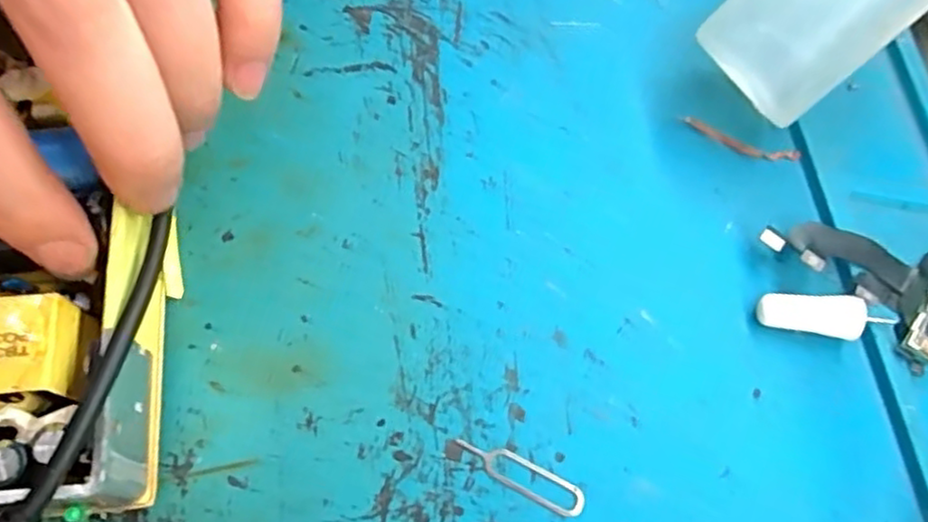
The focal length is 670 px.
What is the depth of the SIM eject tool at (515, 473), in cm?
15.8
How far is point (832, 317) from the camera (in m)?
0.16
